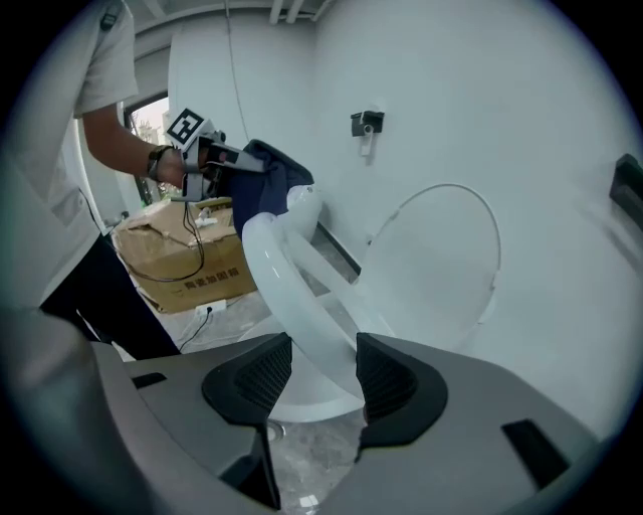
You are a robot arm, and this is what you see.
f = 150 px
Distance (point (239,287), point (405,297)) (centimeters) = 95
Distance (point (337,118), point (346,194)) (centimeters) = 65
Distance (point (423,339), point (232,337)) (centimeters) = 88
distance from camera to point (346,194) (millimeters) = 1137
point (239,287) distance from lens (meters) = 0.92
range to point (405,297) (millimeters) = 367
